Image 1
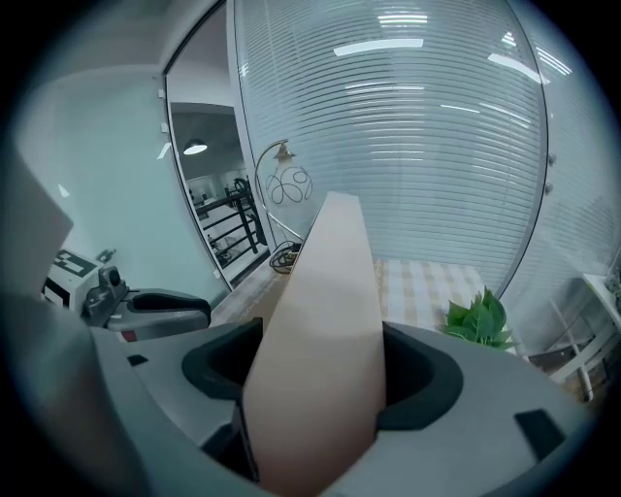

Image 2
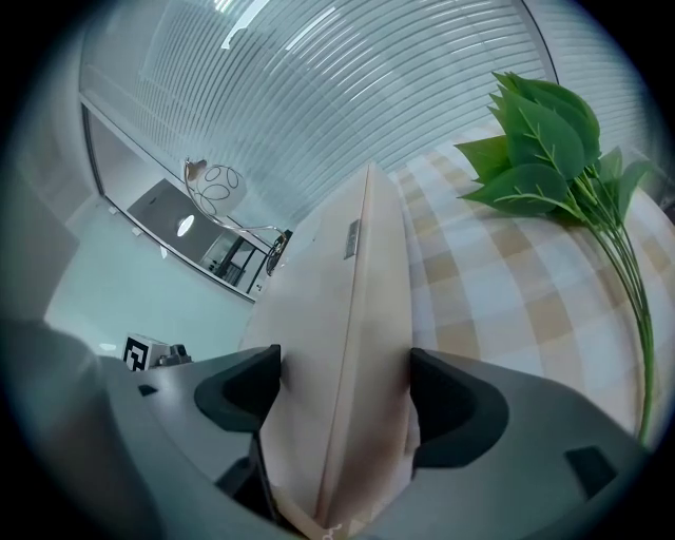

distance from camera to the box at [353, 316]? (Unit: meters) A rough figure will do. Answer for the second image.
Around 0.07 m.
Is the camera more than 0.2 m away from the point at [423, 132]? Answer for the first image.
Yes.
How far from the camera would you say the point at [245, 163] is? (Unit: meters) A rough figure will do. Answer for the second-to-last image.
It's about 0.56 m away.
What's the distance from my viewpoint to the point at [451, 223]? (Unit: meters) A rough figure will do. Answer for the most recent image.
It's about 0.16 m away.
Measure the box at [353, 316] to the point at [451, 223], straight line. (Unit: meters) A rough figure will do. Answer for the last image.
0.17 m
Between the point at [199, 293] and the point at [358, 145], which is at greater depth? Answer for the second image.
It would be the point at [199, 293].
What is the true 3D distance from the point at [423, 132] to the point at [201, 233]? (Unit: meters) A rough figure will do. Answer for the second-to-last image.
approx 1.63 m
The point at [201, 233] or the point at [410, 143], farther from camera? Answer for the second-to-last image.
Probably the point at [201, 233].
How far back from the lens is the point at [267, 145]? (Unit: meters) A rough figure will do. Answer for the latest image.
Maybe 0.35 m.
